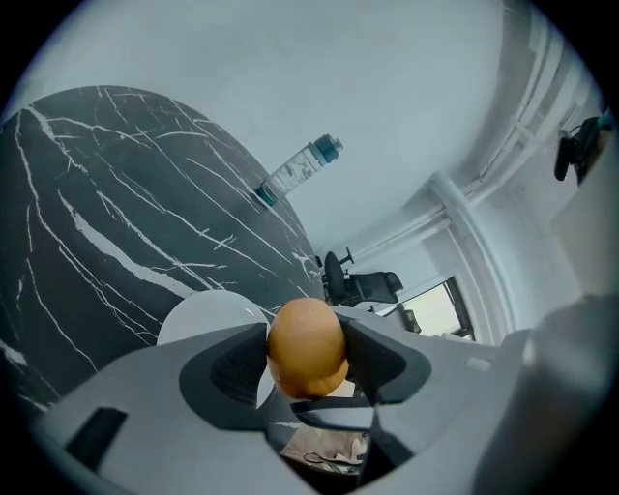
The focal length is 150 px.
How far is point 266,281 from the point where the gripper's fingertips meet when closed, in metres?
0.176

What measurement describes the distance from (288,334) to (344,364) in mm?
53

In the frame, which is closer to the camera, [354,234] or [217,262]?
[217,262]

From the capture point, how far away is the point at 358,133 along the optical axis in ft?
2.211

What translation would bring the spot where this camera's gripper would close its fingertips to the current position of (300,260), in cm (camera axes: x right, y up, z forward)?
(-2.9, 2.0, 31.2)

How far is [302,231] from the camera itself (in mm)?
545

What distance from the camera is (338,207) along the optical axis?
52.27 inches

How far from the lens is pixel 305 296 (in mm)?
349

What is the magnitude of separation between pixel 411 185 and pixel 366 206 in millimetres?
587

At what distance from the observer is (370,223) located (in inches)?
75.45

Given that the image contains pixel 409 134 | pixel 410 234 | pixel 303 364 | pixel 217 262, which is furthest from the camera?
pixel 410 234

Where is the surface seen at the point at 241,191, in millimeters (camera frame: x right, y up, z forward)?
(-164, 142, 330)

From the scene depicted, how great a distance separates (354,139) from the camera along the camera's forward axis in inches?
27.84

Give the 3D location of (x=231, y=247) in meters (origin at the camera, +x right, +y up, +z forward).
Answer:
(-0.129, 0.004, 0.232)

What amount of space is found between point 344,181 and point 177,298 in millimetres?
1142

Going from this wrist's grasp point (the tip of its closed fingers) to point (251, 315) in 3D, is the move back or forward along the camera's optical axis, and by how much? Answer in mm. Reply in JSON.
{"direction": "forward", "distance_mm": 80}

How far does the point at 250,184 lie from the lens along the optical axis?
385 millimetres

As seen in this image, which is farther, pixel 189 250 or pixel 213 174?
pixel 213 174

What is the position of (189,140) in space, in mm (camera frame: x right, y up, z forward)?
(-269, 247, 231)

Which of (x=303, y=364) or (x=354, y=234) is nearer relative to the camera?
(x=303, y=364)

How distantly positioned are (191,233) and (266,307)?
16.6 centimetres

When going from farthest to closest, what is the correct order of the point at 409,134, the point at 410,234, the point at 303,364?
the point at 410,234
the point at 409,134
the point at 303,364

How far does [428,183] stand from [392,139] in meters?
1.097

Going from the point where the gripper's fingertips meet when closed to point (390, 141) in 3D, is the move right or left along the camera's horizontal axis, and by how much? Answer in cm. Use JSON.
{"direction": "right", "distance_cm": 54.0}

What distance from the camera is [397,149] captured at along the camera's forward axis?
0.838m

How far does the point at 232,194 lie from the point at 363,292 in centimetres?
161.5

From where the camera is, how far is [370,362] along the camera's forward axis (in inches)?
2.91
